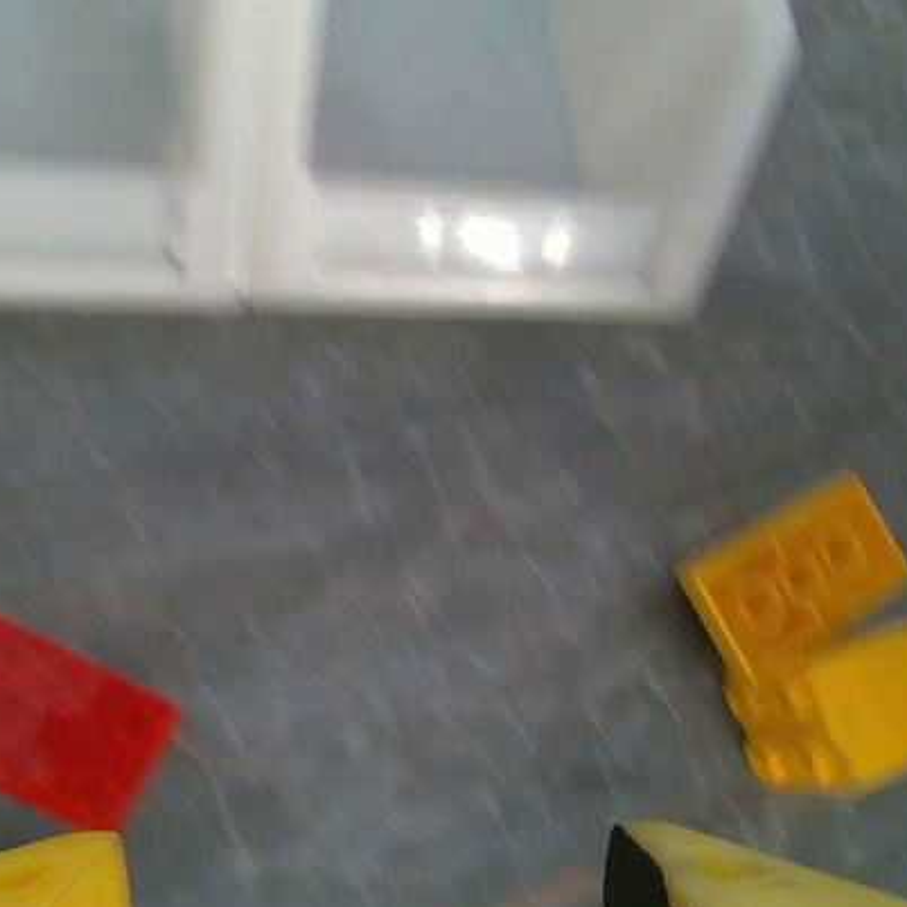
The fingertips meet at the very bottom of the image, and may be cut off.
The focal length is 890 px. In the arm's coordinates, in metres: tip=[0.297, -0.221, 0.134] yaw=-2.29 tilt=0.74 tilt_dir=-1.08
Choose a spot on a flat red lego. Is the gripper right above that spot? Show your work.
Flat red lego: pixel (5, 702)
Spot straight below the gripper: (210, 807)
Gap right in the picture ≈ -0.045 m
Gap up in the picture ≈ 0.023 m
Picture right, in the arm's axes = (cos(yaw), sin(yaw)) = (cos(-2.29), sin(-2.29)) = (-0.659, -0.752)
Picture up, in the arm's axes = (-sin(yaw), cos(yaw)) = (0.752, -0.659)
Move = gap right · picture right + gap up · picture up = -0.045 · (-0.659, -0.752) + 0.023 · (0.752, -0.659) = (0.047, 0.019) m
Goal = tip + move = (0.297, -0.221) + (0.047, 0.019) = (0.344, -0.202) m
Length of the move = √(0.047² + 0.019²) = 0.051 m
Lined up (within 0.02 m)? 0.051 ≥ 0.02, so no
